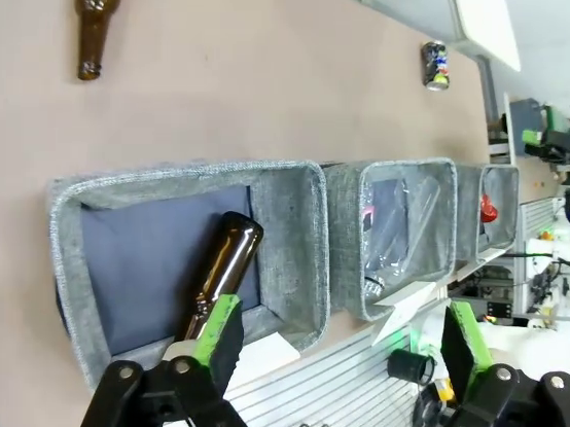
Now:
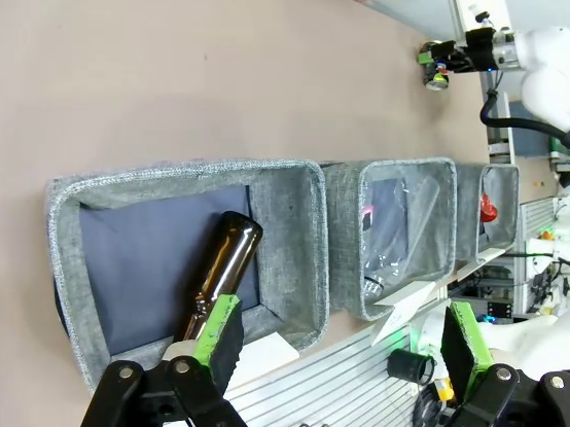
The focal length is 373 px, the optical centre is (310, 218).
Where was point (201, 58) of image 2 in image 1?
[201, 58]
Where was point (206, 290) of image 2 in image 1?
[207, 291]
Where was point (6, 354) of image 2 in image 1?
[7, 355]
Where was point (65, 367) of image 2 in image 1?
[66, 368]
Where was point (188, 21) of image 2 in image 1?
[189, 21]
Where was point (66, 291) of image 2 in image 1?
[67, 292]
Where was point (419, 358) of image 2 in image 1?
[419, 358]
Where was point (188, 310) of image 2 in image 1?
[189, 310]
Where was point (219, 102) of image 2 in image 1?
[220, 102]
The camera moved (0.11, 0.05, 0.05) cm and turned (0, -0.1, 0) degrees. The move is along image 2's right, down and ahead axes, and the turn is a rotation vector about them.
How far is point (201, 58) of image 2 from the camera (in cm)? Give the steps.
Match in image 1: (201, 58)
Lens distortion: too large to triangulate
Depth by eye: about 42.5 cm
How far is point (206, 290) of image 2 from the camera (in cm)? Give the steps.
Match in image 1: (207, 291)
Lens distortion: small
With the camera's turn undone = (207, 291) rotated by (0, 0.1, 0) degrees = (208, 291)
Disparity in x = 208 - 206 = 2 px, too small to triangulate
Depth by eye: about 38.8 cm
